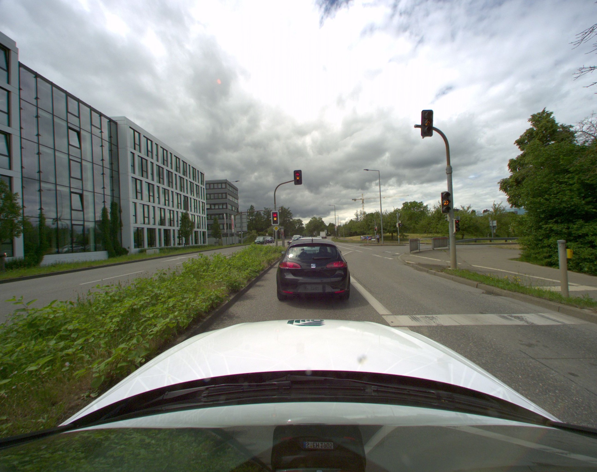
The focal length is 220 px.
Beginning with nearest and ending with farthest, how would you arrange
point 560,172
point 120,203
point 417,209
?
1. point 560,172
2. point 120,203
3. point 417,209

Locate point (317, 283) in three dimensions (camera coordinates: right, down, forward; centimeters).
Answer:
(32, 103, 475)

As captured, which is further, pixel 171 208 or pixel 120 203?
pixel 171 208

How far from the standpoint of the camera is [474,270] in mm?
8608

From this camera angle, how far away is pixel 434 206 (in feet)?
156

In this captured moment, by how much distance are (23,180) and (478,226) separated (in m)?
60.0

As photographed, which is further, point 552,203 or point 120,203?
point 120,203

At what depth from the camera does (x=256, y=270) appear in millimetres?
7858

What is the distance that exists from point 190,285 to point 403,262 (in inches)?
415

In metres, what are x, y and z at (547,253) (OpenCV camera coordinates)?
(10.86, 0.83, 9.91)

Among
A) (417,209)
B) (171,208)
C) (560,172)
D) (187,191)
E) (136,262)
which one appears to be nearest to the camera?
(560,172)

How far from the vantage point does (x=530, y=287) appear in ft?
18.5

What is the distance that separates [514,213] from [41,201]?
38.6 m

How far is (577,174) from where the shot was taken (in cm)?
854

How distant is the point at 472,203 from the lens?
5357 cm

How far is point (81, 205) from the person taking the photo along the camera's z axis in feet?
83.2

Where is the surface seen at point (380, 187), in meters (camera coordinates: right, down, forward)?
(10.77, -6.50, 31.00)

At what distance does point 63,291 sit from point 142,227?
3076 cm

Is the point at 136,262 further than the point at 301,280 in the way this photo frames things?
Yes

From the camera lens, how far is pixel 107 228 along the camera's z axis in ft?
92.6

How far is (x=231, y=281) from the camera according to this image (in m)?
5.48

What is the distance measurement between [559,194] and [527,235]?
2.37 metres

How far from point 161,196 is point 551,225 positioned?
4504 cm
